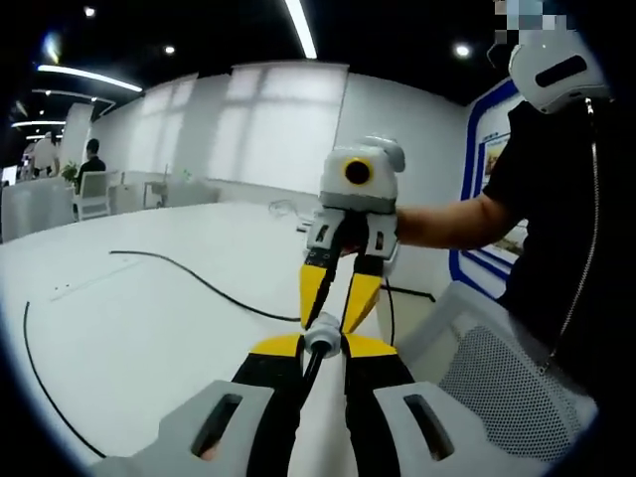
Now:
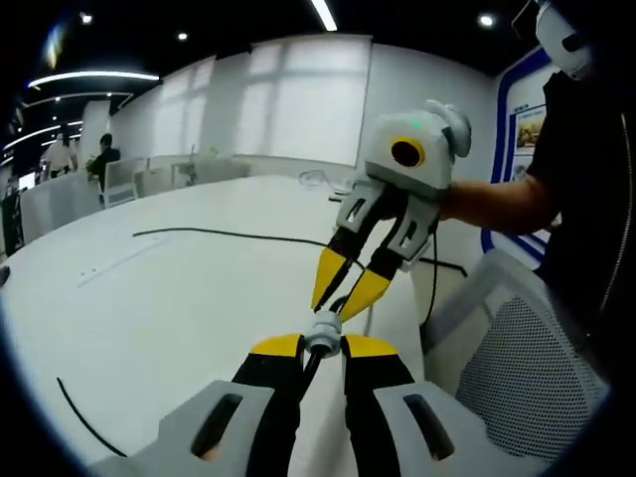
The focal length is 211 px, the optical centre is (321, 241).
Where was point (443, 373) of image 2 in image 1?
hidden
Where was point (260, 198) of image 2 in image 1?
[230, 226]
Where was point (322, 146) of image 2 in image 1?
[292, 175]
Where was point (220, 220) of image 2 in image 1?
[190, 246]
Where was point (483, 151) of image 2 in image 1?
[452, 180]
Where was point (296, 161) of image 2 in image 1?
[266, 189]
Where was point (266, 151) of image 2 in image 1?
[238, 177]
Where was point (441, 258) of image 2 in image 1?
[407, 287]
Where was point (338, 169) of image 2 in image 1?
[306, 199]
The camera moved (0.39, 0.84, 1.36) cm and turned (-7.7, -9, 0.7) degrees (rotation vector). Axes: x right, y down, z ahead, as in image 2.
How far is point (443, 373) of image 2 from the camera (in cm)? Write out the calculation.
Match in image 1: hidden, so can't triangulate
Depth by eye ≈ 19.8 cm
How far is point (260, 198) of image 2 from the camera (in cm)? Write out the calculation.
Match in image 1: (230, 226)
Lens distortion: too large to triangulate
Depth by eye ≈ 95.1 cm
